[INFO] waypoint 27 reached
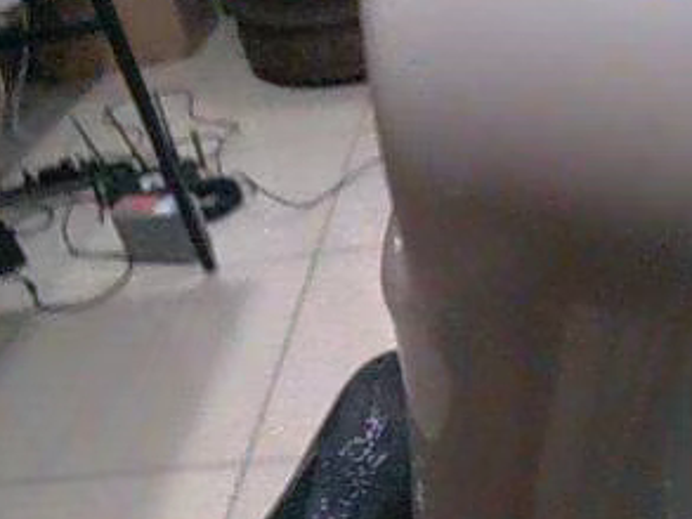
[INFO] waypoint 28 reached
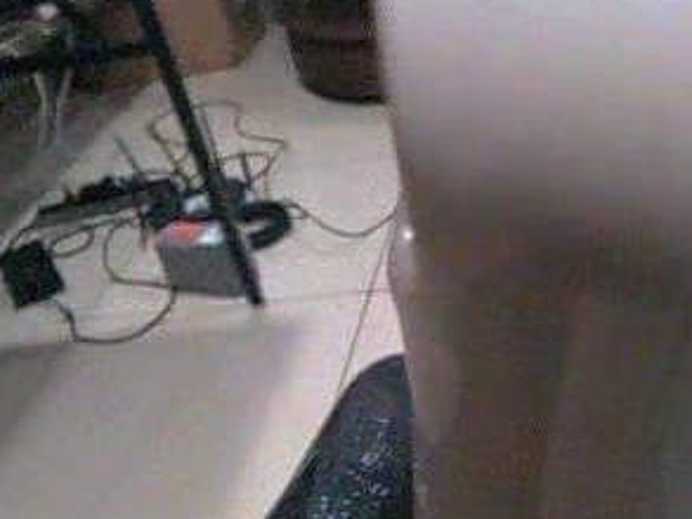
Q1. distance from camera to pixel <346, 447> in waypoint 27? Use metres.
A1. Approx. 0.077 metres.

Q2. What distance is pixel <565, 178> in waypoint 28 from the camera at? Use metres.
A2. Approx. 0.056 metres.

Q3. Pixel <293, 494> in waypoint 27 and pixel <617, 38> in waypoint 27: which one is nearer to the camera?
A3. Pixel <617, 38> in waypoint 27.

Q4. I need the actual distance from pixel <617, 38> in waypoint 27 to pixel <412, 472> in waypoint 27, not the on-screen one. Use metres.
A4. Approx. 0.031 metres.

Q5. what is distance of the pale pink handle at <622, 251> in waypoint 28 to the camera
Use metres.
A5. Approx. 0.057 metres.

